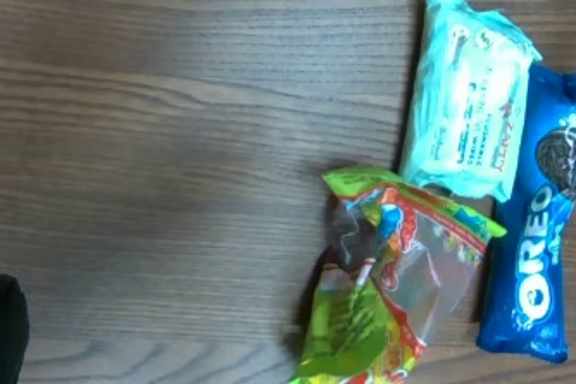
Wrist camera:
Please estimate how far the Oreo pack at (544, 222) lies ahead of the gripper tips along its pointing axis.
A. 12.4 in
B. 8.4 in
B
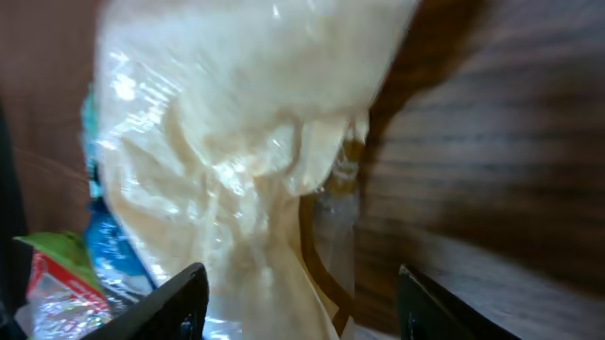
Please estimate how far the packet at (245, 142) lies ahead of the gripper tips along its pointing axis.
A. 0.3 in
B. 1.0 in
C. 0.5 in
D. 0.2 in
B
